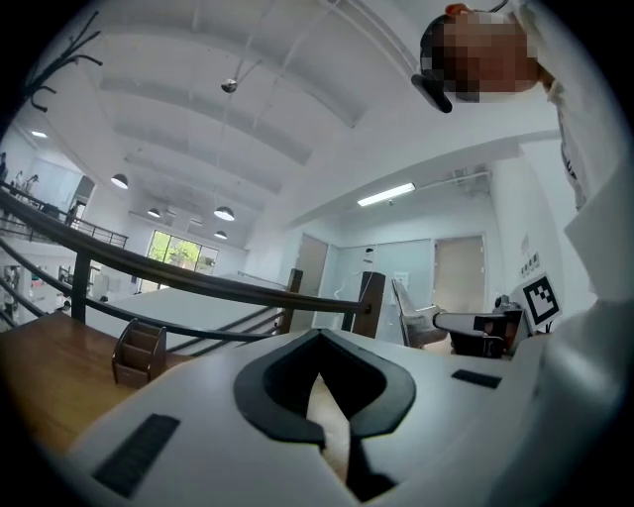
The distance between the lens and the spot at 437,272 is 2.40 meters.
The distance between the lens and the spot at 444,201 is 2.39 meters.
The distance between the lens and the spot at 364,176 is 1.50 meters.
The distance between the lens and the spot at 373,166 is 1.41 meters.
